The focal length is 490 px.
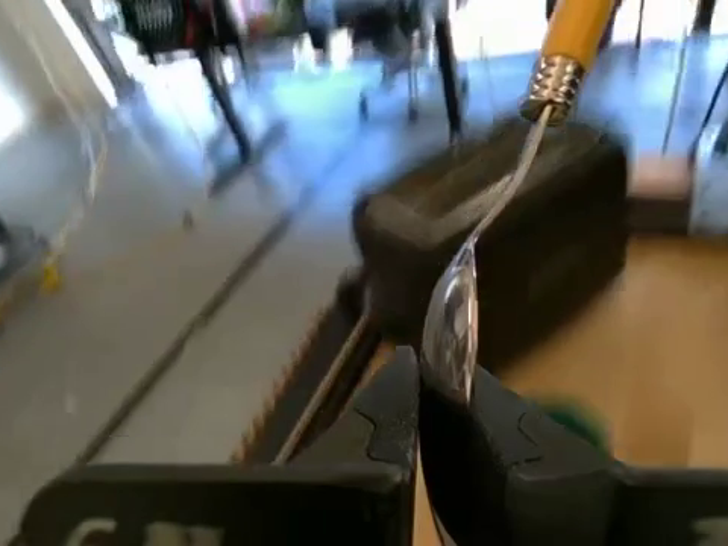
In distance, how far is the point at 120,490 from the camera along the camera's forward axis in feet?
0.118

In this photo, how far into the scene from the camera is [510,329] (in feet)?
1.392

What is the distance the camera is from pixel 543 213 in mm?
375

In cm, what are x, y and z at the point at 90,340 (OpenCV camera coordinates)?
(-115.5, 28.6, 208.6)

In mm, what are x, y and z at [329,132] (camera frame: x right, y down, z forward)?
(-203, -840, 2954)

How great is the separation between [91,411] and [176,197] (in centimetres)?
141.3

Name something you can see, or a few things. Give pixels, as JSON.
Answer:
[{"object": "spoon", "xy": [470, 288]}]

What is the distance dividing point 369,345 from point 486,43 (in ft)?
9.935

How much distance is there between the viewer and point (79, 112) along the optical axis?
4.237 meters

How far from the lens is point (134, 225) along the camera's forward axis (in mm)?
2736

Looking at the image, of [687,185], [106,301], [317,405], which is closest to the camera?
[317,405]

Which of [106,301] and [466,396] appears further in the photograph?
[106,301]

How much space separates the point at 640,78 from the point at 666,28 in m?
0.497

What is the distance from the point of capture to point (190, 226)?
256.6cm

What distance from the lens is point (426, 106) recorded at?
9.467 ft

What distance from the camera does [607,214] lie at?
418 mm

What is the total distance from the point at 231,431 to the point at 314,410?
3.875 feet

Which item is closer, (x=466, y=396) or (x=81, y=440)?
(x=466, y=396)
